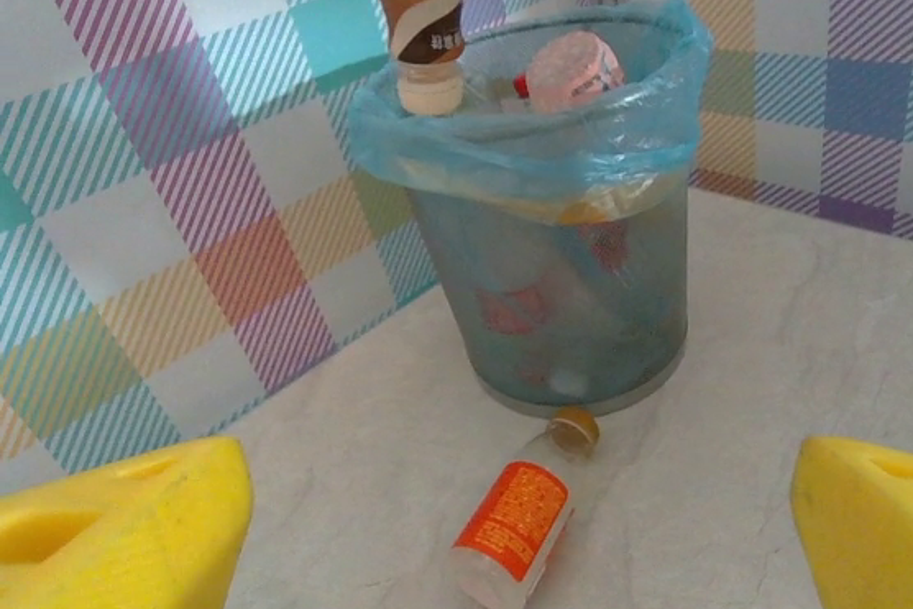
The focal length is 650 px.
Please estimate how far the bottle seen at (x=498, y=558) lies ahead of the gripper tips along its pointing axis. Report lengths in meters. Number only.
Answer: 0.195
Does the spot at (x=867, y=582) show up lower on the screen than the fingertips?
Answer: yes
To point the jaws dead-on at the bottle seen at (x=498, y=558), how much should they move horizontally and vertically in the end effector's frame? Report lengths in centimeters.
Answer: left 1.1 / down 28.0
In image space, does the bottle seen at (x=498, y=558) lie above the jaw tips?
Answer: no
